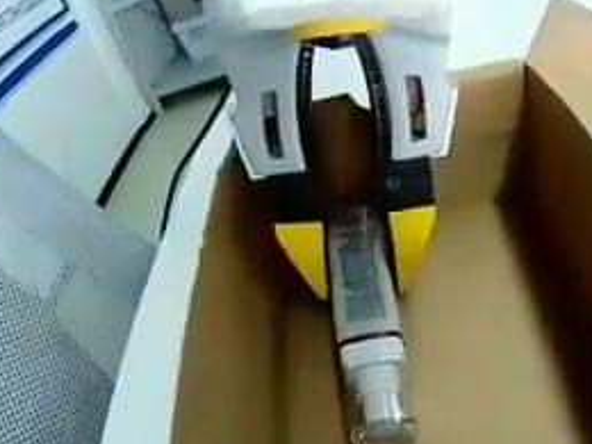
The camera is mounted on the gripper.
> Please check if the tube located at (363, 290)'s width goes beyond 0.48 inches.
yes
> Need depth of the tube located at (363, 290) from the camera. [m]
0.210
